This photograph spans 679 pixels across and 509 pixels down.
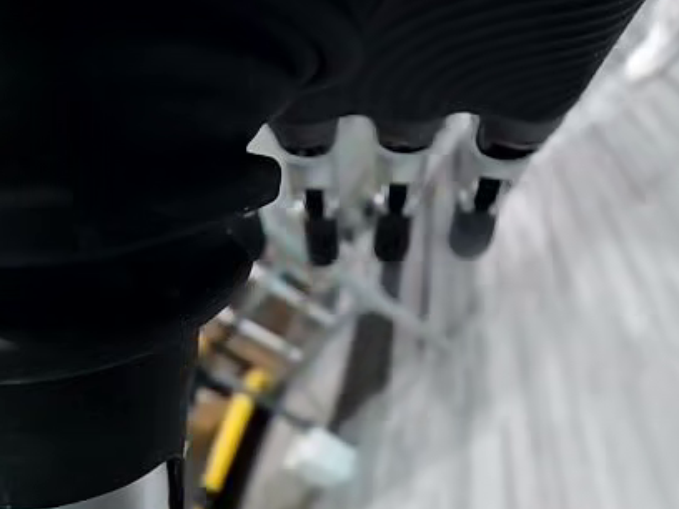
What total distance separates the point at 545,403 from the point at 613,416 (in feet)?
0.494

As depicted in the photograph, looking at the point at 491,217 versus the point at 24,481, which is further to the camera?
the point at 491,217

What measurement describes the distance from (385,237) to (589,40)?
0.122 metres

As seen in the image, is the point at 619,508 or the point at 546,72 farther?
the point at 619,508

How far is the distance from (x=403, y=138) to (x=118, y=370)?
92 millimetres

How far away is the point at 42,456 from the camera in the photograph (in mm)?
68

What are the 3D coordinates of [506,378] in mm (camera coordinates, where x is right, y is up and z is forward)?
(362, -270, 1085)

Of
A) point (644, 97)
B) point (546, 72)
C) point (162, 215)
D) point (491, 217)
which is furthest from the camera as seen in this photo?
point (644, 97)

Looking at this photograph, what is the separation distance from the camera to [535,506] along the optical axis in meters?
0.821

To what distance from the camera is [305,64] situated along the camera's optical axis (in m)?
0.073

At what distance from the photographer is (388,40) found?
81mm

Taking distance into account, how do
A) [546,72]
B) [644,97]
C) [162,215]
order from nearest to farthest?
[162,215] < [546,72] < [644,97]

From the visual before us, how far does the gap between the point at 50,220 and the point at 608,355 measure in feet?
3.259

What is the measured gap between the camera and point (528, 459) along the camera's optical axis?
897 mm

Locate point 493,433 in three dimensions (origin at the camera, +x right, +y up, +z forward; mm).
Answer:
(317, -368, 1017)

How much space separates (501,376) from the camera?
1107 millimetres

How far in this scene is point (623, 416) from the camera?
31.10 inches

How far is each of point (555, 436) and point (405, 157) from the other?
34.89 inches

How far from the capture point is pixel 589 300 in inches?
39.95

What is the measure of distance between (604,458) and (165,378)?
0.873 m

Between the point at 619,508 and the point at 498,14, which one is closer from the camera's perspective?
the point at 498,14

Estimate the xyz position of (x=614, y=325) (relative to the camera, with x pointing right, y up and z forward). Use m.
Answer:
(0.496, -0.130, 0.920)

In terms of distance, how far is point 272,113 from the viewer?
7.7cm
